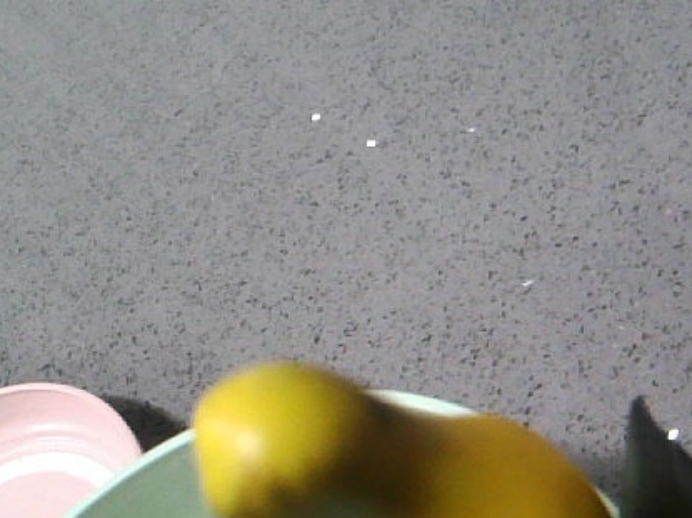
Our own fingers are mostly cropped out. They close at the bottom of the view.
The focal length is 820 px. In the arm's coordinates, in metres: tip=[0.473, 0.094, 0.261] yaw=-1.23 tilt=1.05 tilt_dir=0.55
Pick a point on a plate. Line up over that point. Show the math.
Plate: at (29, 450)
Where the gripper would land: (490, 499)
Offset right in the image ≈ -0.248 m
Offset up in the image ≈ 0.109 m
Image right, in the arm's axes = (cos(yaw), sin(yaw)) = (cos(-1.23), sin(-1.23)) = (0.334, -0.942)
Image up, in the arm's axes = (-sin(yaw), cos(yaw)) = (0.942, 0.334)
Move = offset right × image right + offset up × image up = -0.248 × (0.334, -0.942) + 0.109 × (0.942, 0.334) = (0.020, 0.270) m
New position = tip + move = (0.473, 0.094) + (0.020, 0.270) = (0.493, 0.364) m
Distance to move = √(0.020² + 0.270²) = 0.271 m
Lined up before the move (within 0.02 m)? 0.271 ≥ 0.02, so no
